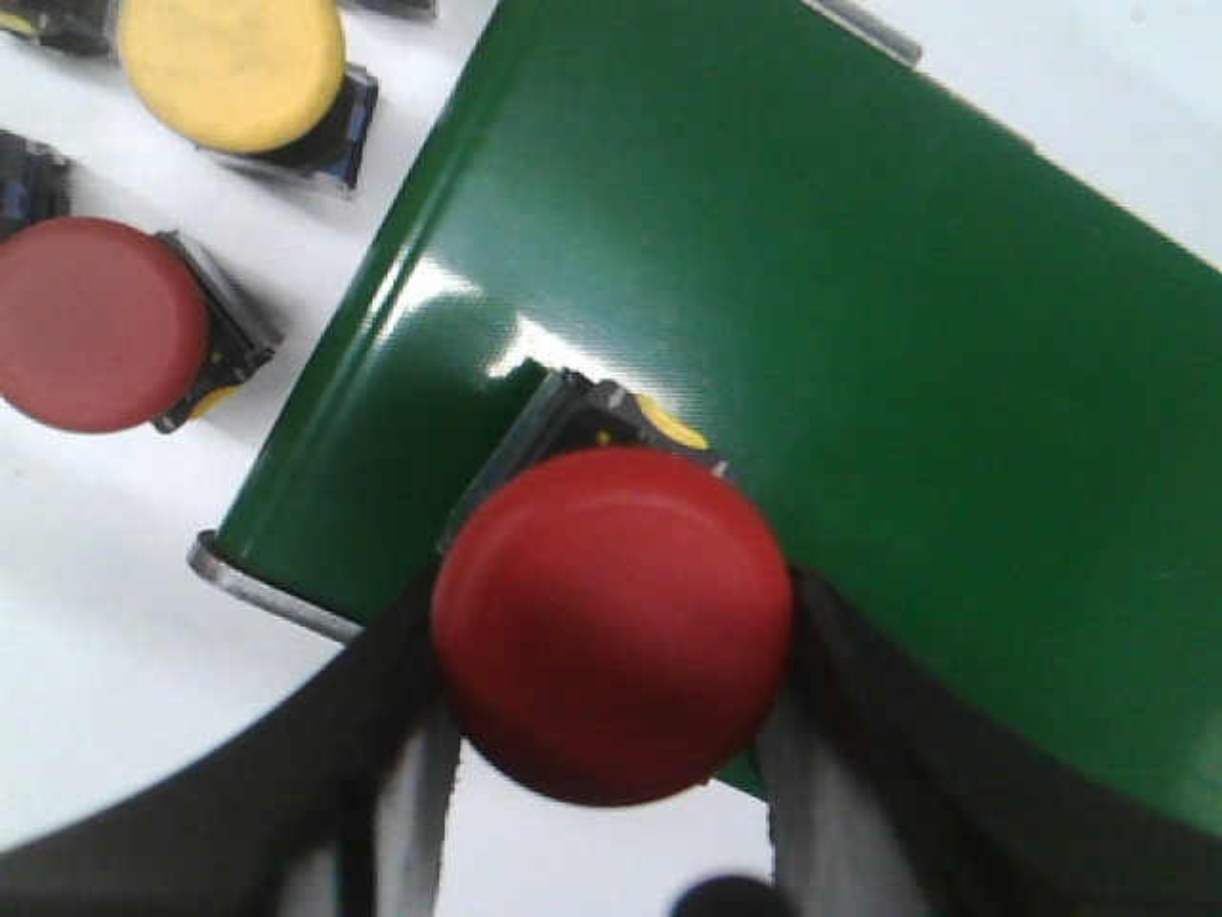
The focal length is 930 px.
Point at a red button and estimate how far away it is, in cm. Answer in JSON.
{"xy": [104, 314], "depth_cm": 16.4}
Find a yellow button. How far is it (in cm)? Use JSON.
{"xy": [239, 75], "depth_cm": 16.5}
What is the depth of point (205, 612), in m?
0.24
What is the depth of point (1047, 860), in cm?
6.0
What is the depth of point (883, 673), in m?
0.09
